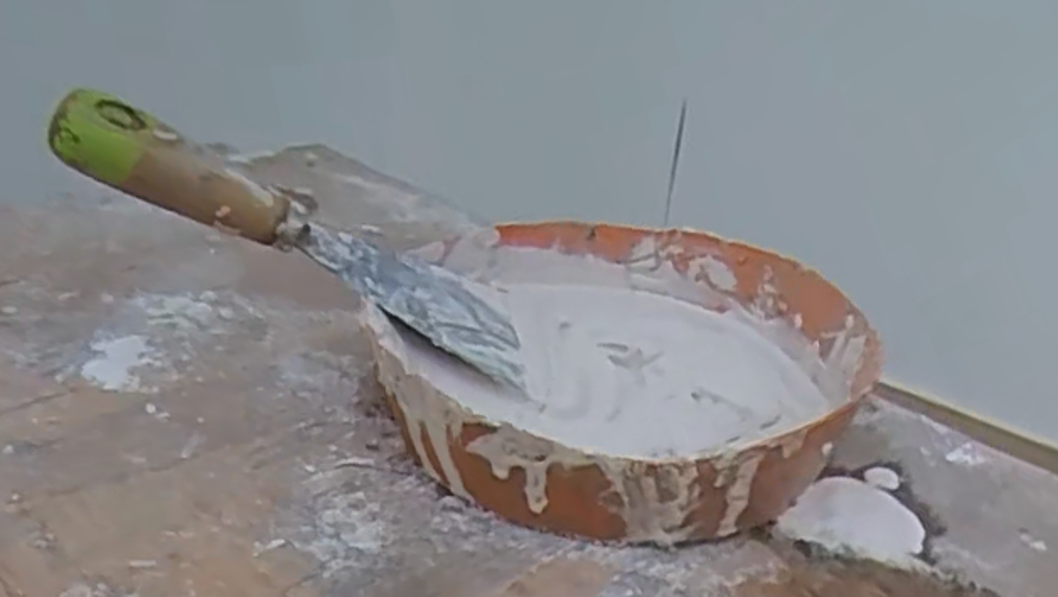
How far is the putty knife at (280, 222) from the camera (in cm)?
36.9
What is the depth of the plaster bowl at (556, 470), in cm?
38.7
